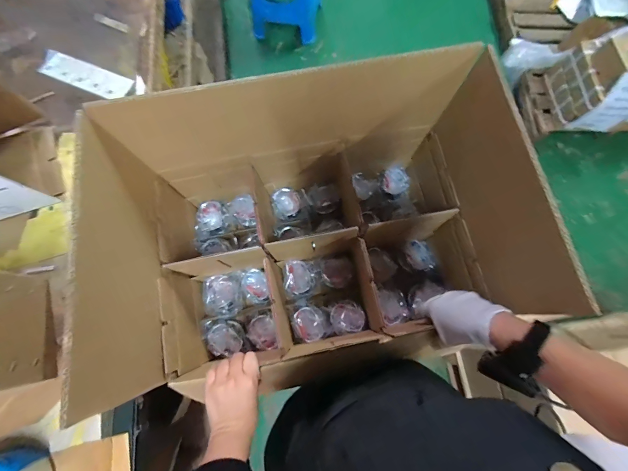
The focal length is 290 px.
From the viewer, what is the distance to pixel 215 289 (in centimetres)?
62.3

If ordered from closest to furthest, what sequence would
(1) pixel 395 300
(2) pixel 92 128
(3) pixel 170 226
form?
(2) pixel 92 128 → (3) pixel 170 226 → (1) pixel 395 300

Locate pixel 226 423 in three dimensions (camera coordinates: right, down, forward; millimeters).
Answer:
(-120, 259, 400)

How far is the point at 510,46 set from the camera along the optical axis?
1.566 metres

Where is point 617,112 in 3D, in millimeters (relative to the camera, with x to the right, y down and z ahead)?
(1254, -510, 1203)

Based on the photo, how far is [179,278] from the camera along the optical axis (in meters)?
0.550

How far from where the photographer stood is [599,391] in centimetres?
32.0

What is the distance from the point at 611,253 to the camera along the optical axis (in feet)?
3.915

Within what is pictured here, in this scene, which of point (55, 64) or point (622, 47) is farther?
point (622, 47)

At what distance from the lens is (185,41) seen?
923 millimetres

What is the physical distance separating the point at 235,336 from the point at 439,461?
0.458 metres

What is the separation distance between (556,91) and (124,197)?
1.767 metres

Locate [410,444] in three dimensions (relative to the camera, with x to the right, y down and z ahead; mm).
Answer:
(92, 201, 279)

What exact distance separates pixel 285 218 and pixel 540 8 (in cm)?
192.3

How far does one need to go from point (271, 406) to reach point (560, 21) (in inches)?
89.28

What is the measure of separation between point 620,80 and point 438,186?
1.148 metres

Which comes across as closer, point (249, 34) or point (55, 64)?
point (55, 64)

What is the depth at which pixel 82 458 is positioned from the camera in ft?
1.445

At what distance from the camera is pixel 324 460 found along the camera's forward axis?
1.228 ft

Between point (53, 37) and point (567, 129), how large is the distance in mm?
1910

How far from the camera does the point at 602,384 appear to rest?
1.049 ft

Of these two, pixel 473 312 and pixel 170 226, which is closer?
pixel 473 312

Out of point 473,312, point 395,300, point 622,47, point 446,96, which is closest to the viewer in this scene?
point 473,312
